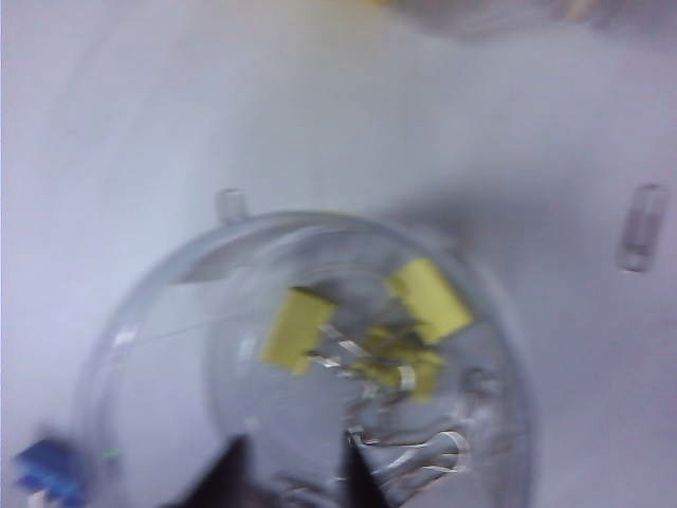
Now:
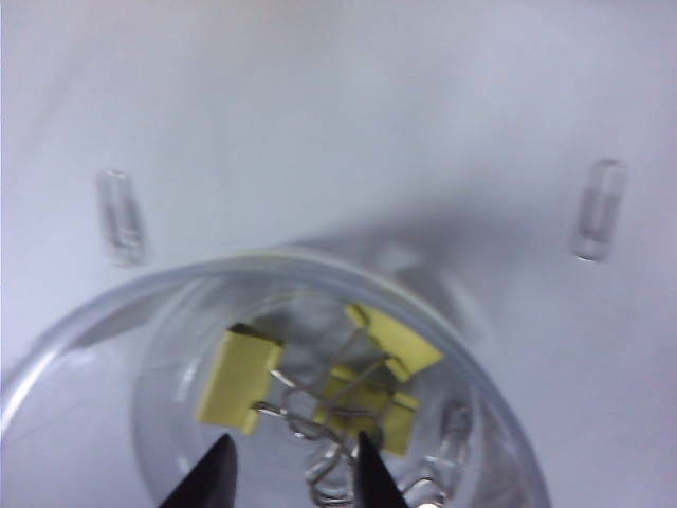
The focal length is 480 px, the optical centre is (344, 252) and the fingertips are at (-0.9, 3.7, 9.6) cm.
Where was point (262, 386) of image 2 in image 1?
[314, 336]
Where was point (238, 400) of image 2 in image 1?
[294, 346]
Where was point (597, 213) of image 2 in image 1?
[640, 230]
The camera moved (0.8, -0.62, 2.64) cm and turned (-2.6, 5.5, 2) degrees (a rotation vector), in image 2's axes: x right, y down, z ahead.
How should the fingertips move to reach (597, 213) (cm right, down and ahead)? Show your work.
In image 1: (640, 230)
Lens distortion: small
Corrected for the turn = (640, 230) rotated by (2.6, -5.5, -2) degrees = (579, 201)
Disparity in x = 579 - 597 = -18 px
Pixels from centre = 579 - 344 = 235 px
Depth = (focal length * move right - pixels from centre * move ahead) / disparity = (480 * 0.8 - 235 * 2.64) / (-18) = (384 - 620.4) / (-18) = -236.4 / (-18) = 13.1 cm
Right of the camera = (x - centre x) * depth / focal length = (597 - 344) * 13.1 / 480 = 6.9 cm
Down from the camera = (y - centre y) * depth / focal length = (213 - 252) * 13.1 / 480 = -1.1 cm
From the fingertips = (right, down, depth) - fingertips = (6.9, -1.1, 13.1) - (-0.9, 3.7, 9.6) = (7.8, -4.8, 3.5) cm
Is that point where the fingertips would close? no
